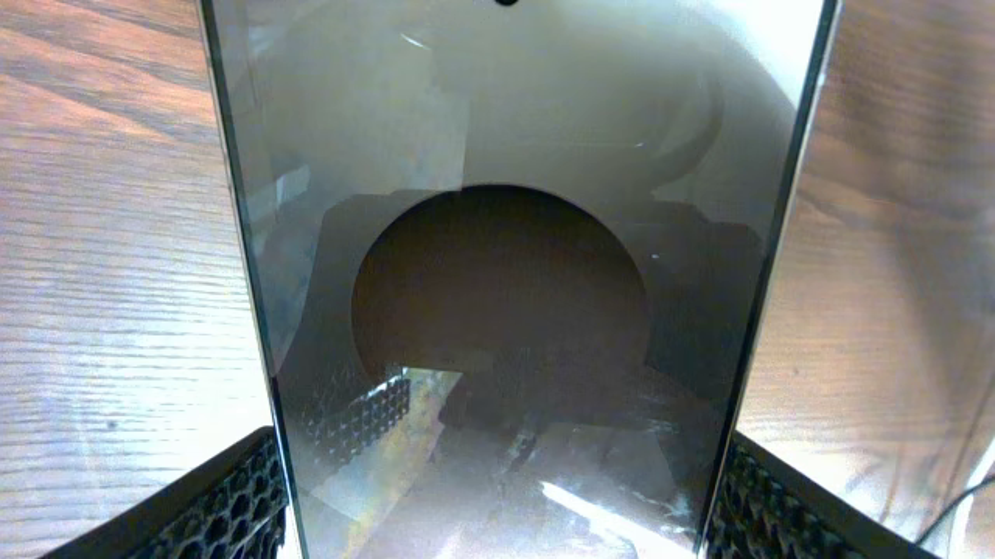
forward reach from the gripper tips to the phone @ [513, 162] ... 7 mm
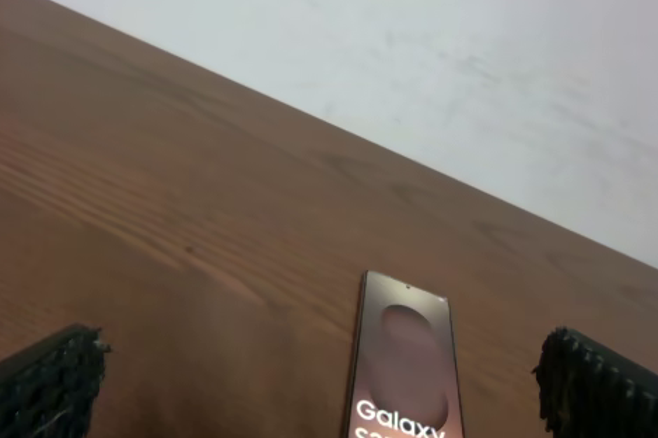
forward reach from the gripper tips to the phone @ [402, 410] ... 124 mm
